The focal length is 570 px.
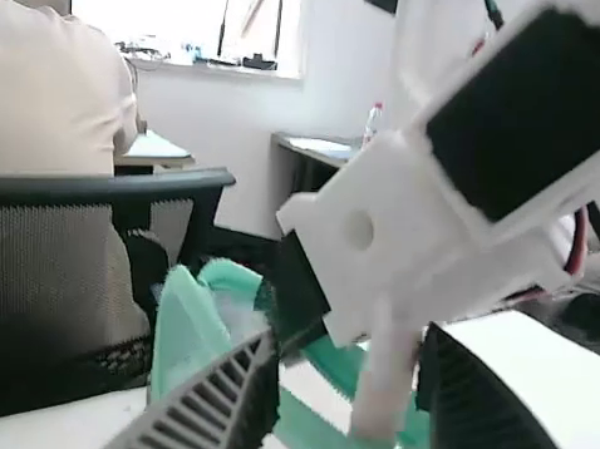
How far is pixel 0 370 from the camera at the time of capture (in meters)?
0.61

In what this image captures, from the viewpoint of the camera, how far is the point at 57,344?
0.63 metres

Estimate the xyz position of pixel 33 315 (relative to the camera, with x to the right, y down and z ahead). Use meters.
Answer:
(-0.282, 0.096, 0.608)

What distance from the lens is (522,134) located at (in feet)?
0.40

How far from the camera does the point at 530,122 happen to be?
11.9 centimetres

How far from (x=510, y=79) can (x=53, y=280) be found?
1.926 feet

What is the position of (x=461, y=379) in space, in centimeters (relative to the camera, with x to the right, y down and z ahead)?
(3.4, 3.3, 12.0)

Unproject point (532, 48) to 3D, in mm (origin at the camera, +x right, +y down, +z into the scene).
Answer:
(48, -36, 117)

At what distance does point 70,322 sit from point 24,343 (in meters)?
0.05

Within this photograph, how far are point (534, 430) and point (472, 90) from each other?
0.07 metres

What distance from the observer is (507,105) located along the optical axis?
0.12 metres

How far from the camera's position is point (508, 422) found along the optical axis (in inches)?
4.10

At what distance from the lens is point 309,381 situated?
1.864 feet

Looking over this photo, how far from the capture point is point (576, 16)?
112 millimetres

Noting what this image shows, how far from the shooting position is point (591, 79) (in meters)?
0.11
